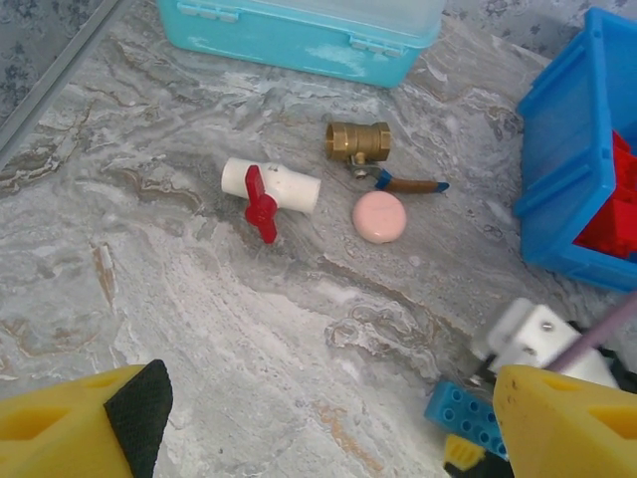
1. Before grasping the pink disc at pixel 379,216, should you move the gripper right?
Yes.
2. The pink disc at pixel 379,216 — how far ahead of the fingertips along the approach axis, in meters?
0.256
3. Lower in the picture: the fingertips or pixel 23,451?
Pixel 23,451.
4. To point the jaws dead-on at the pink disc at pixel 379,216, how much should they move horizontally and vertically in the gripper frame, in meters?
right 0.046, down 0.060
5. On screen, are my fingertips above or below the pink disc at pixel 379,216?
Below.
